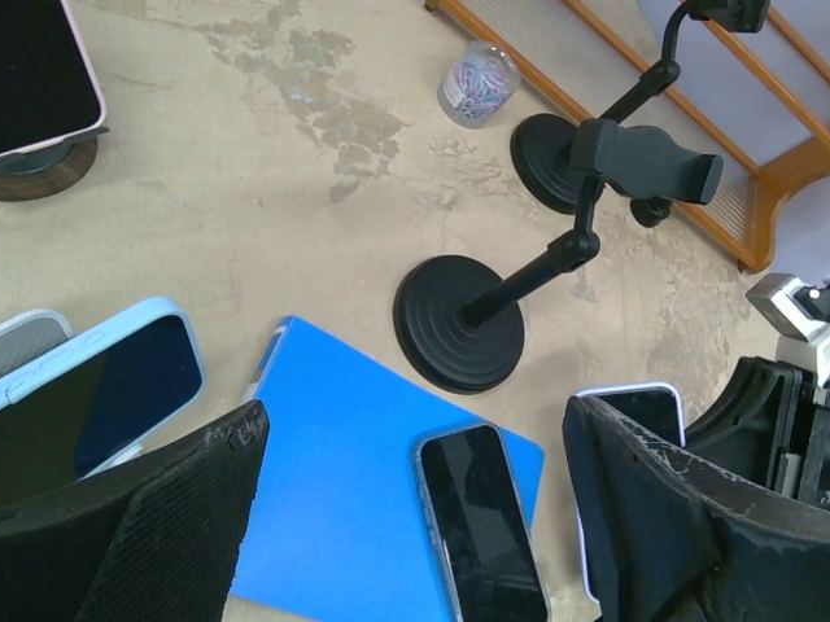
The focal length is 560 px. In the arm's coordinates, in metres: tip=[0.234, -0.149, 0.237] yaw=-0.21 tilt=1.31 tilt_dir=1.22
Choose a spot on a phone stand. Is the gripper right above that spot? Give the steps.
Phone stand: at (33, 175)
Going straight down, the gripper lands at: (257, 502)
Error right in the picture: about -0.154 m
Error up in the picture: about 0.168 m
Picture right, in the arm's axes = (cos(yaw), sin(yaw)) = (cos(-0.21), sin(-0.21)) = (0.978, -0.208)
Picture up, in the arm's axes = (-sin(yaw), cos(yaw)) = (0.208, 0.978)
Move = error right * picture right + error up * picture up = -0.154 * (0.978, -0.208) + 0.168 * (0.208, 0.978) = (-0.116, 0.196) m
Target = tip + move = (0.234, -0.149) + (-0.116, 0.196) = (0.118, 0.047) m
Distance to move = sqrt((-0.116)^2 + 0.196^2) = 0.228 m
Lined up (within 0.02 m)? 0.228 >= 0.02, so no
